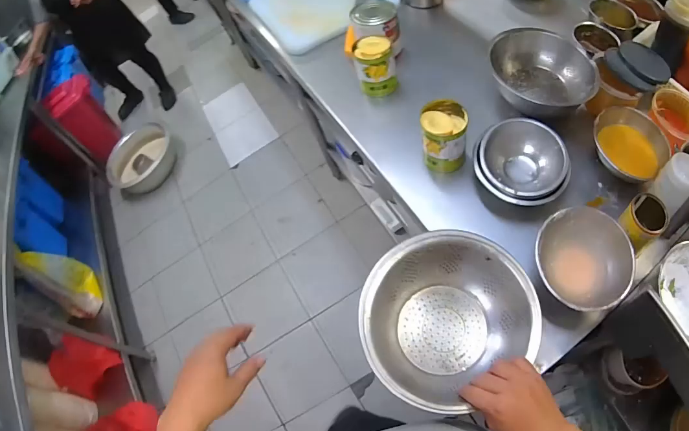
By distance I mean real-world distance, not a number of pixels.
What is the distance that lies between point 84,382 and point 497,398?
1683 mm

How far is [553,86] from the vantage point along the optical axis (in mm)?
748

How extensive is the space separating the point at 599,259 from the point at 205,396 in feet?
2.011

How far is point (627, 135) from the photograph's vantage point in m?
0.645

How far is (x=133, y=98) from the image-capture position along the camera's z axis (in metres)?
2.606

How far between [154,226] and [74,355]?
0.875 meters

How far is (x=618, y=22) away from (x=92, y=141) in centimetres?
262.9

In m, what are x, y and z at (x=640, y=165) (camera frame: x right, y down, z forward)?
(0.572, -0.104, 0.614)

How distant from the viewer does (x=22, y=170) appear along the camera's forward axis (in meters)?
1.533

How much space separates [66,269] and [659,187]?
79.08 inches

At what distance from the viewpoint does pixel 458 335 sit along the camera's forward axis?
53.4 centimetres

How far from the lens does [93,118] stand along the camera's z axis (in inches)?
81.18

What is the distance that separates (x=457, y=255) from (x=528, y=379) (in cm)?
19.8

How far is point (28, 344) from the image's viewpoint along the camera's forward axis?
1.352 metres

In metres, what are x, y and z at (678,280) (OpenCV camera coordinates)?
(0.596, 0.109, 0.521)

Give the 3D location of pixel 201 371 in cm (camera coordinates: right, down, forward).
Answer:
(-16.8, 17.8, 41.7)

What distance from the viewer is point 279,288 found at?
1672 millimetres

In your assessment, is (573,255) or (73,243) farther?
(73,243)

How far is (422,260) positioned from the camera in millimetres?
550
